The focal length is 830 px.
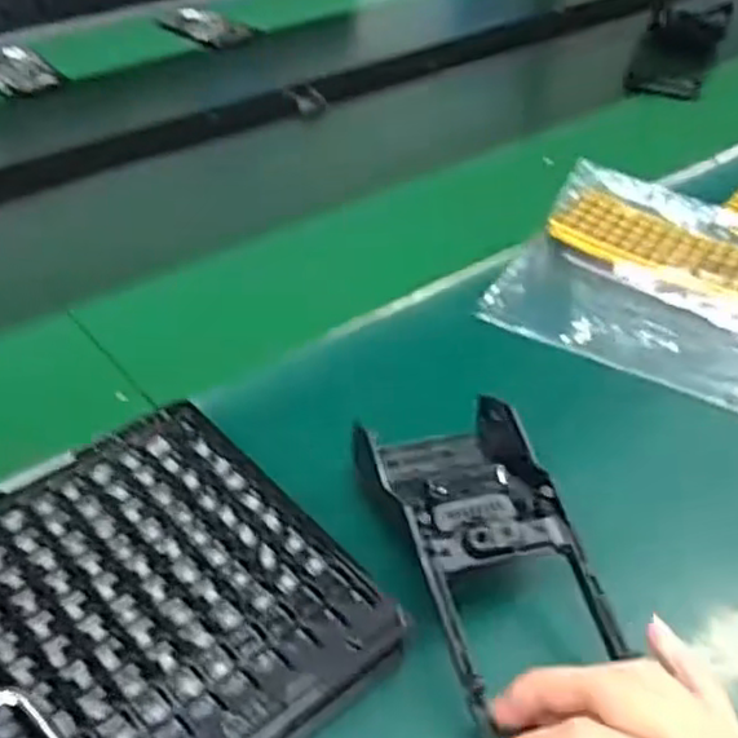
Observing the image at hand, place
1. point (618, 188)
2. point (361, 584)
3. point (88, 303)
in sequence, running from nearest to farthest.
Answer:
point (361, 584) < point (618, 188) < point (88, 303)

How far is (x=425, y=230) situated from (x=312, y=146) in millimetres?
136

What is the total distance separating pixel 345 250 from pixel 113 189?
227 millimetres

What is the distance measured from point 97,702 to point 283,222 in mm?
568

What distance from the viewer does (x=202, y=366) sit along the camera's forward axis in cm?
76.5

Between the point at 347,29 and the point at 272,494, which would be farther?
the point at 347,29

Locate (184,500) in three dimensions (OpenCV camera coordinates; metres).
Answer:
(-0.084, 0.060, 0.367)

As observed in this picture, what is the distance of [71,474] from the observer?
368 mm

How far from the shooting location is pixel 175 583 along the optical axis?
1.098ft

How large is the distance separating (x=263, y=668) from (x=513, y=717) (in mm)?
98

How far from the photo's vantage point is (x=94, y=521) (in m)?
0.35

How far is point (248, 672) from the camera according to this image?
0.31 meters

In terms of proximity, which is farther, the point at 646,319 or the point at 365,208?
the point at 365,208

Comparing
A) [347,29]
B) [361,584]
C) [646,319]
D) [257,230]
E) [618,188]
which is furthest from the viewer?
[347,29]

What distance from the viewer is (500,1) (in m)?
1.35

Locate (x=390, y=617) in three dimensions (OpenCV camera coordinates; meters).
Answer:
(0.008, 0.100, 0.332)

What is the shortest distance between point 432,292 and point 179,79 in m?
0.78

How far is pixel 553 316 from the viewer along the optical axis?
53.4 centimetres

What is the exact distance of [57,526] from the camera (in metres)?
0.35

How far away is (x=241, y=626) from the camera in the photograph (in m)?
0.32

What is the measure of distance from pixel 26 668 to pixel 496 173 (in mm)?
657

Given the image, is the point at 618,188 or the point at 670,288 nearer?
the point at 670,288

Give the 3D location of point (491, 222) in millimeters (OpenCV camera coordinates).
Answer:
(116, -140, 833)
